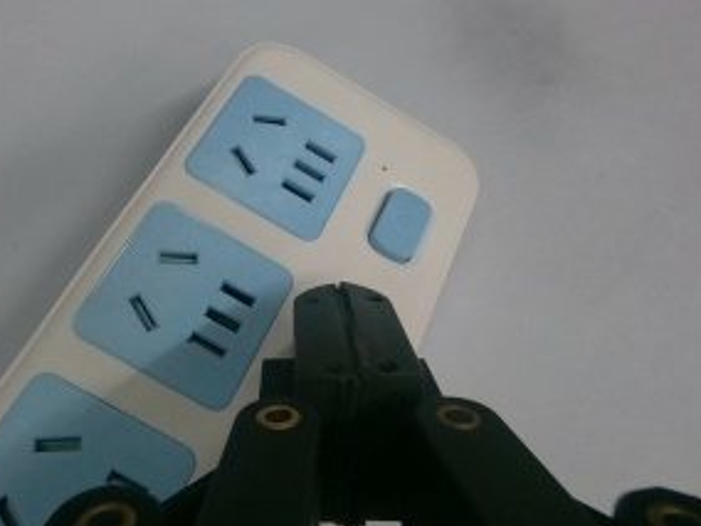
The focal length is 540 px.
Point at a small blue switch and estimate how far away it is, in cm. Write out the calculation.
Position in the image: (401, 223)
Opposite edges: (379, 215), (423, 237)
Apparent size = √((423 - 379)² + (237 - 215)²) = 49 px
Actual size ≈ 1.2 cm
Distance from the camera = focal length × actual size / apparent size = 540 × 1.2 / 49 = 13.2 cm
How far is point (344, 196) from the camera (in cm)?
12.6
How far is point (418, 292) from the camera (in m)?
0.124
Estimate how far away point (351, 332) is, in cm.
8.7
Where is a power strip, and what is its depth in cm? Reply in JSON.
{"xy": [174, 307], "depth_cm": 10.8}
